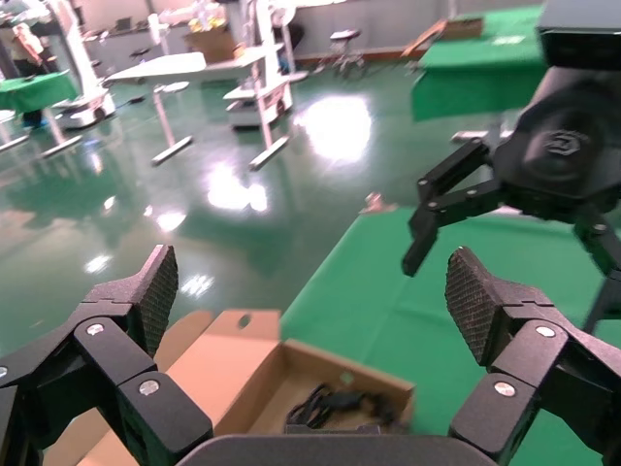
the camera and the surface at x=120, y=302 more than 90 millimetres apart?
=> Yep.
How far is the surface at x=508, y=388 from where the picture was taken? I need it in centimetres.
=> 9 centimetres.
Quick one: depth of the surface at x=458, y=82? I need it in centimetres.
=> 206 centimetres.
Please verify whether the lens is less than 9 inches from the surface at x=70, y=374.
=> Yep.
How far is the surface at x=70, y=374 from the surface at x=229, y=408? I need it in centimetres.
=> 44 centimetres.
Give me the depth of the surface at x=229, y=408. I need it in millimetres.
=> 494 millimetres.
